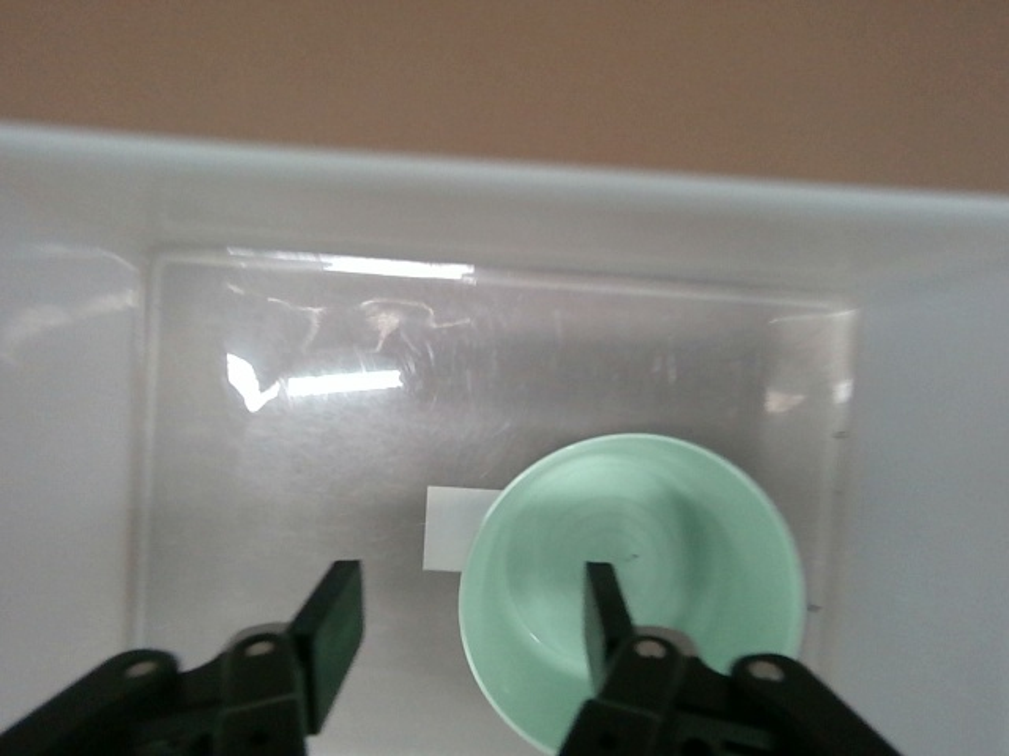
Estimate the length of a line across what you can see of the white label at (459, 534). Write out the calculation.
True size ≈ 3.6 cm
Opposite edges: (457, 572), (462, 489)
Size in pixels = √((462 − 457)² + (572 − 489)²) = 83 px
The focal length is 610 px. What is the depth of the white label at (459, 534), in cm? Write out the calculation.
Depth = focal length × true size / size in pixels = 610 × 3.6 / 83 = 26.5 cm
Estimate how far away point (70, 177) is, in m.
0.17
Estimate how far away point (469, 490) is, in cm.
25.6
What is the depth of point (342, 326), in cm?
25.2
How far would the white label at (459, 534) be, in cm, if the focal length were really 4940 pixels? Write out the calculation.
Depth = focal length × true size / size in pixels = 4940 × 3.6 / 83 = 214.3 cm
